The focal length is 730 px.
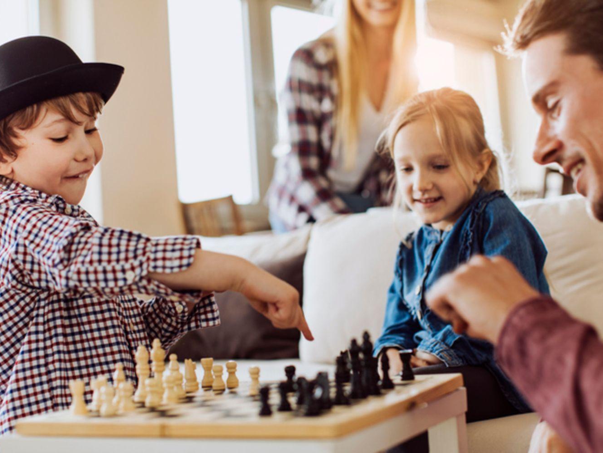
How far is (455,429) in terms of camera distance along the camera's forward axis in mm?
1187

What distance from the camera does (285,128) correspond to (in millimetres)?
4710

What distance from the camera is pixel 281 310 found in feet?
3.73

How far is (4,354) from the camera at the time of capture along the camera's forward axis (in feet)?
4.19

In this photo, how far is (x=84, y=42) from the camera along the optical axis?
3.47 m

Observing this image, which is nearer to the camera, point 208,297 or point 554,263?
point 208,297

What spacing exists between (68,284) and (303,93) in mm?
2100

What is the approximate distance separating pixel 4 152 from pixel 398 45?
2004 millimetres

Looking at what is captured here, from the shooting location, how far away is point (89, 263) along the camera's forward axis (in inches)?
41.3

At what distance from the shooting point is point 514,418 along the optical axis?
1.57m

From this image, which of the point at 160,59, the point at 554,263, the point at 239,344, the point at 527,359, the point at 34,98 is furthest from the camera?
the point at 160,59

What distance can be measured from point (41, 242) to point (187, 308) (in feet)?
1.23

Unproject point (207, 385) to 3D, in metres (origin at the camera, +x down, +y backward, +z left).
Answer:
(0.26, -1.17, 0.15)

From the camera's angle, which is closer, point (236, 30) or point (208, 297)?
point (208, 297)

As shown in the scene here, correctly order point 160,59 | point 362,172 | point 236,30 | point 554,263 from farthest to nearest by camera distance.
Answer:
point 236,30, point 160,59, point 362,172, point 554,263

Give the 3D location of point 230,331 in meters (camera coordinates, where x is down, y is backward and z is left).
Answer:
(0.37, -2.53, 0.25)

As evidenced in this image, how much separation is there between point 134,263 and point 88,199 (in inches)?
102

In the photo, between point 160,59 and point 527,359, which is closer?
point 527,359

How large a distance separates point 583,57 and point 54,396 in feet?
3.29

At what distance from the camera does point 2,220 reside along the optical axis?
1.25 m

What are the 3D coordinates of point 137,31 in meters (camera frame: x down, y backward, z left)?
(-0.99, -3.69, 0.83)

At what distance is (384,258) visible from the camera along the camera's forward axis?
2235mm

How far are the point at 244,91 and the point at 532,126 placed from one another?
3168mm
